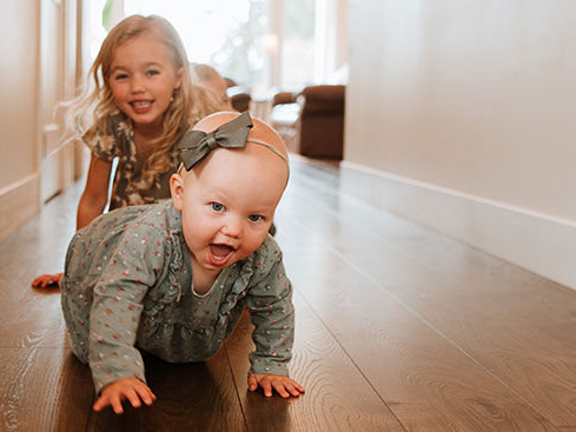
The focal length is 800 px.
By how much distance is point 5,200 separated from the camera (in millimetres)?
2456

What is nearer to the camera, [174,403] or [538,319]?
[174,403]

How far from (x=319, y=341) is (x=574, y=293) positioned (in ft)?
2.75

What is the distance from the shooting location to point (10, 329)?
1.49 m

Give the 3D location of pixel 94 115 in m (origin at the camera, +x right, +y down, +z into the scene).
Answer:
(-0.46, -0.24, 1.91)

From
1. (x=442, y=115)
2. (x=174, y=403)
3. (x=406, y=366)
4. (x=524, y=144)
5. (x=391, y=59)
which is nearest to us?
(x=174, y=403)

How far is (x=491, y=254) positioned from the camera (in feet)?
8.36

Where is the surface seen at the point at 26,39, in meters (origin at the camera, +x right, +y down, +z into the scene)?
(-0.95, -0.64, 2.89)

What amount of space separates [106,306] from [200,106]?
92 centimetres

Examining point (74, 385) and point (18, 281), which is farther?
point (18, 281)

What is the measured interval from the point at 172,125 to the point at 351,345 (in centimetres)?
69

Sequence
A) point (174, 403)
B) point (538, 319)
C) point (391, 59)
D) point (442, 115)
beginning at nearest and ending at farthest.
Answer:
1. point (174, 403)
2. point (538, 319)
3. point (442, 115)
4. point (391, 59)

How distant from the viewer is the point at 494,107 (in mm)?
2610

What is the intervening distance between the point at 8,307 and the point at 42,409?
609 millimetres

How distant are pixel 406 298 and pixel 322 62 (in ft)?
31.1

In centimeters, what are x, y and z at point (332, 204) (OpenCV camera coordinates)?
(22, -6, 384)

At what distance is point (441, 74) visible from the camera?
3090 millimetres

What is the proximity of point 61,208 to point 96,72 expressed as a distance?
150 cm

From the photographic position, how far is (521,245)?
2368 millimetres

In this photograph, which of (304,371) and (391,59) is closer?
(304,371)

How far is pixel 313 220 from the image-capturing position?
10.5ft

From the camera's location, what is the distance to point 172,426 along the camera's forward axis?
1.06 m

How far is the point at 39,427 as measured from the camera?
3.35ft
